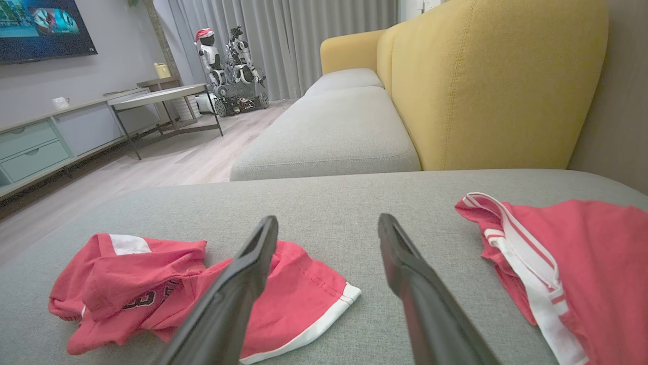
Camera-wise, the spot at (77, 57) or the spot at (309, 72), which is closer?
the spot at (77, 57)

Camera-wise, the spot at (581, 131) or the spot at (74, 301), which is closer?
the spot at (74, 301)

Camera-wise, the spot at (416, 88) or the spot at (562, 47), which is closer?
the spot at (562, 47)

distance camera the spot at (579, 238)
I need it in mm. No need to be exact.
229 mm

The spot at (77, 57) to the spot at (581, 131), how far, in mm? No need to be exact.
3435 mm

